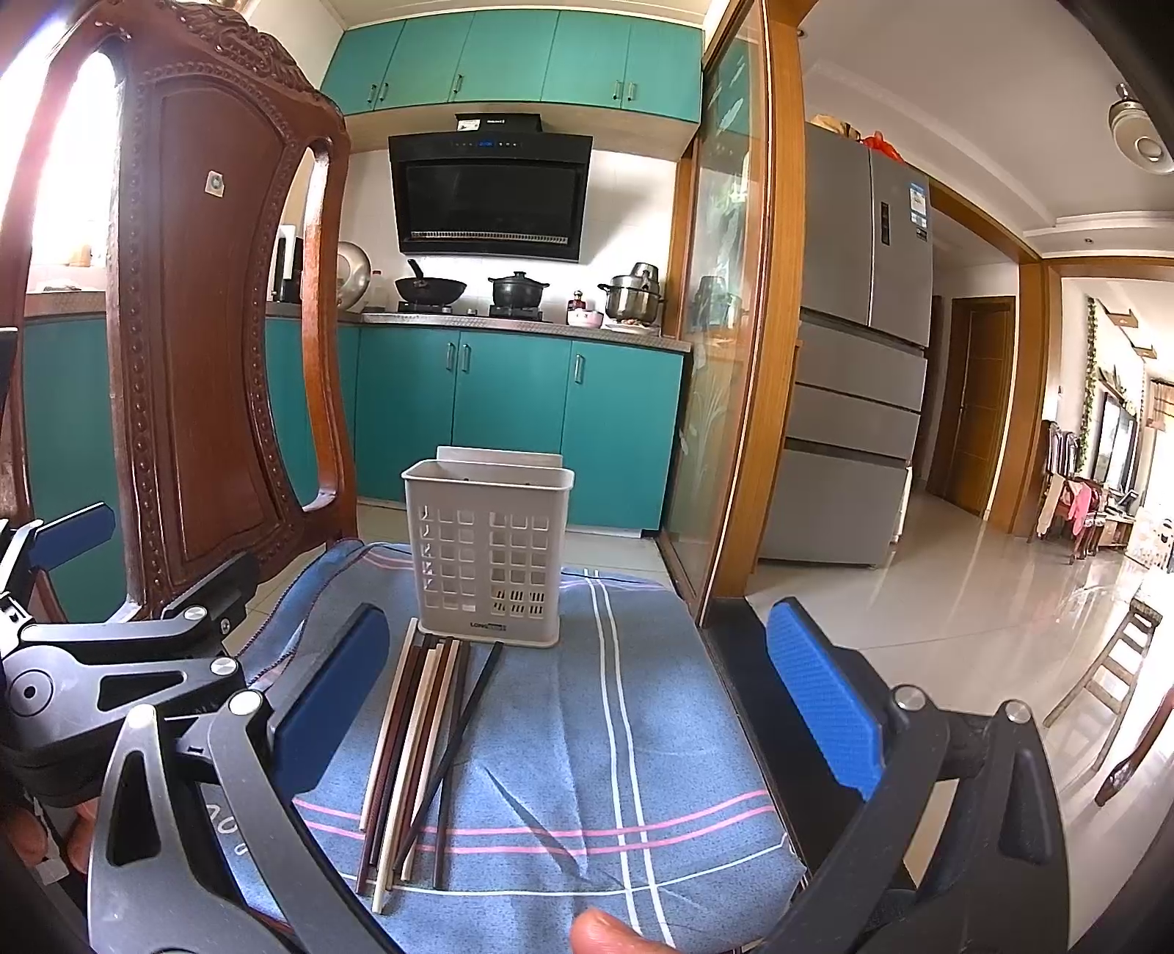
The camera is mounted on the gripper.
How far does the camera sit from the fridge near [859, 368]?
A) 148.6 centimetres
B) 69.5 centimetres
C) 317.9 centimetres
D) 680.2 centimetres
A)
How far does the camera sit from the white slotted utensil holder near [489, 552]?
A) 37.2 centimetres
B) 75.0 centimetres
A)
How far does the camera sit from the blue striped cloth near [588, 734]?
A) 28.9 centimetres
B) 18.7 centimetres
A)
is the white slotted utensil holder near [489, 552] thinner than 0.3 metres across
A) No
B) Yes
B)
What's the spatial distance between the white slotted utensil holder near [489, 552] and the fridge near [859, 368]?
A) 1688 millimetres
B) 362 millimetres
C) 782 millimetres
A)
